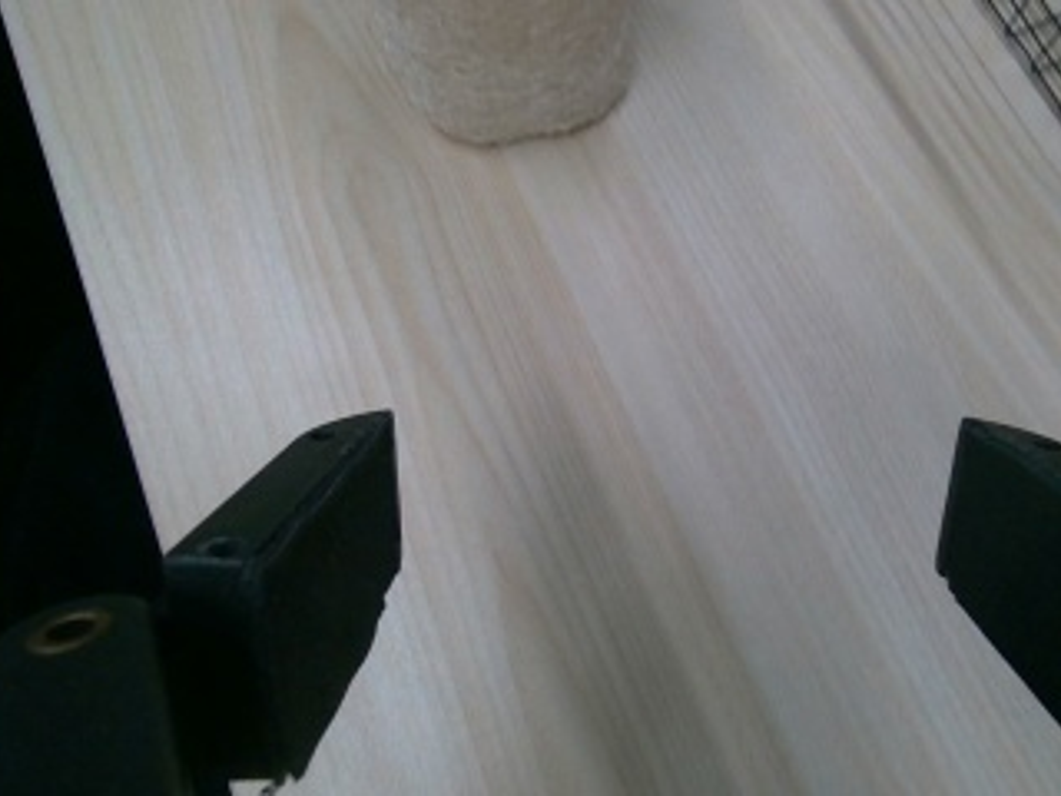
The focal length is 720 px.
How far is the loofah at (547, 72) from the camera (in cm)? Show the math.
True size ≈ 5.6 cm
Opposite edges: (399, 72), (628, 72)
Size in the image = 628 − 399 = 229 px
Depth = focal length × true size ÷ size in the image = 720 × 5.6 ÷ 229 = 17.6 cm
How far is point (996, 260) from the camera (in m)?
0.177
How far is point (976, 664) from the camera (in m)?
0.154
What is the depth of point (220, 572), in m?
0.061
